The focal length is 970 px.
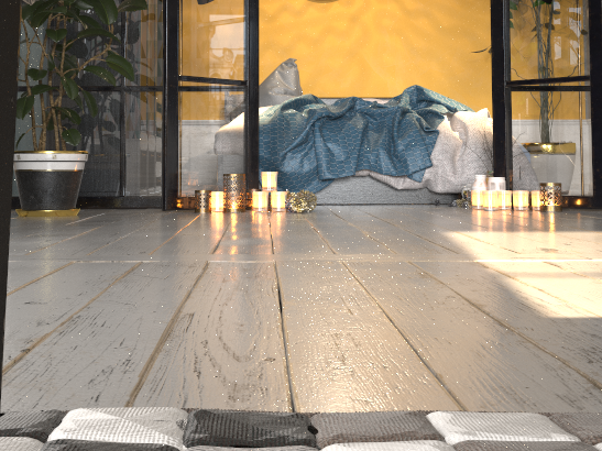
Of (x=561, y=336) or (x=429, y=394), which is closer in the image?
(x=429, y=394)

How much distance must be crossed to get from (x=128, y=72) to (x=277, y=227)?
1.43 meters

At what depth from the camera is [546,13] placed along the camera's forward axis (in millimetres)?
4956

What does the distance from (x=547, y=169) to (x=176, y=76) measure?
6.38 ft

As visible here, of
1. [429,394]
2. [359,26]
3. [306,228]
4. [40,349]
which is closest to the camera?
[429,394]

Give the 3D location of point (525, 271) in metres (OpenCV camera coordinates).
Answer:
(0.48, 0.09, 2.13)

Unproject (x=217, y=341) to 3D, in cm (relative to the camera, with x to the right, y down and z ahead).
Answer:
(-11, 15, 128)

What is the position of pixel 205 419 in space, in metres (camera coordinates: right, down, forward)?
(-0.08, 0.15, 0.81)

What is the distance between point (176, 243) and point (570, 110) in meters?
2.74

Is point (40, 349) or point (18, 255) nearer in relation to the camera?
point (40, 349)

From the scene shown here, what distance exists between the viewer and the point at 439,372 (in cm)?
110

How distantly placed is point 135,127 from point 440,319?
386 centimetres

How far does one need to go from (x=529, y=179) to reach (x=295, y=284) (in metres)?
3.43

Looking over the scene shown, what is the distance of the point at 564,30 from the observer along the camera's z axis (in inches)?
193

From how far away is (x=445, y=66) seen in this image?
7.82 meters

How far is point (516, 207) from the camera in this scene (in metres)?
4.93

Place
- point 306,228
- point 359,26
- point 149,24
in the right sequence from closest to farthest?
point 306,228, point 149,24, point 359,26

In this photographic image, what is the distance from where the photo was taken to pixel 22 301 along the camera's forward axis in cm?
164

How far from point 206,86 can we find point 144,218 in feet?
3.05

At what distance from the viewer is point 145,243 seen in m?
2.88

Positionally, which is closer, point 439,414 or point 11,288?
point 439,414

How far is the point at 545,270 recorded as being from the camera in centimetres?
216

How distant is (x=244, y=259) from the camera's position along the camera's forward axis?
2388 millimetres
